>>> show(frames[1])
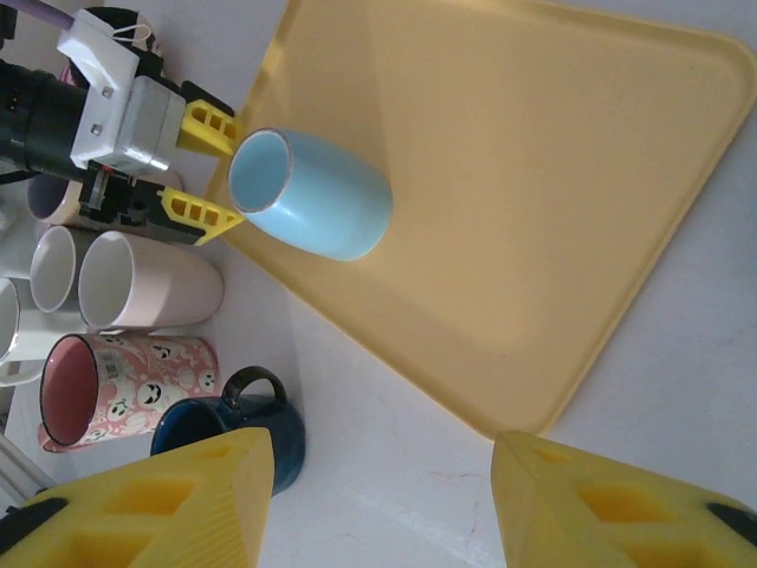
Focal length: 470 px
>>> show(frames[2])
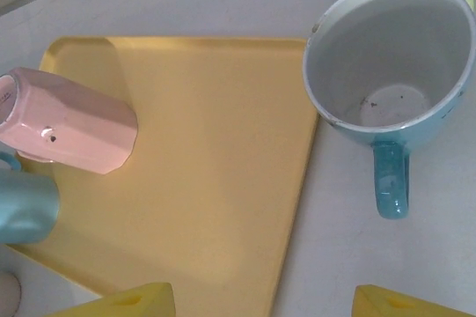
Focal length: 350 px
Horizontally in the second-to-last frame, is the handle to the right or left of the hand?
left

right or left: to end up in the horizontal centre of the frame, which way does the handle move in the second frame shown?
left

